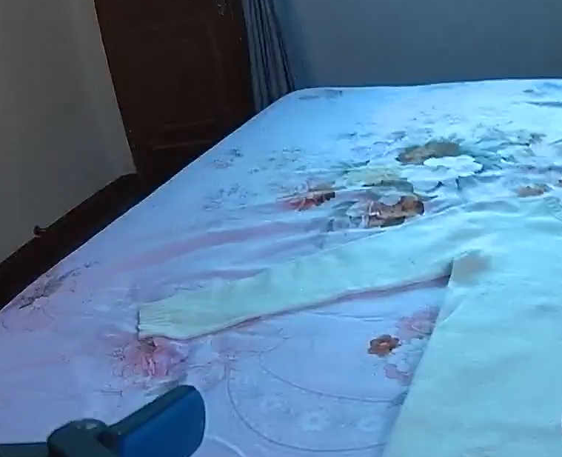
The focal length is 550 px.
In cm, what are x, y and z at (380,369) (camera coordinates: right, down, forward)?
(8.8, 12.8, 48.3)

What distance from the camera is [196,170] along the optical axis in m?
1.158

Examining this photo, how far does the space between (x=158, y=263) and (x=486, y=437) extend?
0.558m

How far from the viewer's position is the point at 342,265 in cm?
67.9

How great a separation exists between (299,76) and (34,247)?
1.448 meters

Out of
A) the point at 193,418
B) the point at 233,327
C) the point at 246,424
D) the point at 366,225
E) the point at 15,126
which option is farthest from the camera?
the point at 15,126

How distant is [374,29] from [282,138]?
1.173 metres

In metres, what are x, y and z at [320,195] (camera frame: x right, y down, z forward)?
(0.062, -0.052, 0.884)

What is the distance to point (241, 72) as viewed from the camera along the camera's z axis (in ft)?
8.059

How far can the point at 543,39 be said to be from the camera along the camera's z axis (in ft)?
6.183

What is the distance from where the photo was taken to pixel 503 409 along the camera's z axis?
1.288 ft

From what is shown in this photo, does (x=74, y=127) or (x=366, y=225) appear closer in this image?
(x=366, y=225)

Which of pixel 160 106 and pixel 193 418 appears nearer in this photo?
pixel 193 418

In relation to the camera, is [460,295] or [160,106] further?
[160,106]

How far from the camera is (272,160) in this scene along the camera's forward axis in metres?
1.120

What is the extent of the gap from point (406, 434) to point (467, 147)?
684mm

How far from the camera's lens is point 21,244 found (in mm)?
2443

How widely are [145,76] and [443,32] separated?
1.517 meters

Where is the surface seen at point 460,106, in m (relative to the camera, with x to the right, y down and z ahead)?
(0.414, -0.294, 1.232)

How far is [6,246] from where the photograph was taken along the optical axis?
236.4 centimetres

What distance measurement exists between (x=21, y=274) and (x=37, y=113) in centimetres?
77.9

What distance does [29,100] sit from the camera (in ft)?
7.996

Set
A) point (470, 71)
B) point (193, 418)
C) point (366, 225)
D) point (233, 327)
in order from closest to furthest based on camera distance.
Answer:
point (193, 418) → point (233, 327) → point (366, 225) → point (470, 71)
